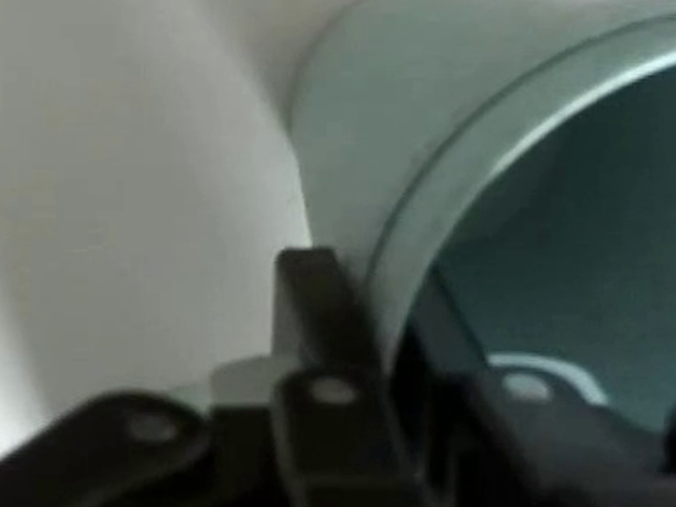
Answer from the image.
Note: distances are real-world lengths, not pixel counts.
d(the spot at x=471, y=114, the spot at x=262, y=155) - 0.13 m
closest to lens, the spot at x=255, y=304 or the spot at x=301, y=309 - The spot at x=301, y=309
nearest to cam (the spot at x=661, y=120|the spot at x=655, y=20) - The spot at x=655, y=20
